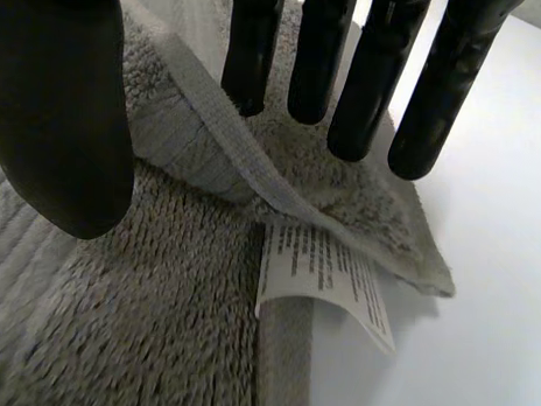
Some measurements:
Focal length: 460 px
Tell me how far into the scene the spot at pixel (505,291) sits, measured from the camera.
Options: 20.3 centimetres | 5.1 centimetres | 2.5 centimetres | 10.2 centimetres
20.3 centimetres
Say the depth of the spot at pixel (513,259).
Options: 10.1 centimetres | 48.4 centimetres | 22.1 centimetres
22.1 centimetres
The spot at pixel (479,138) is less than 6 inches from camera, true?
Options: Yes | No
No
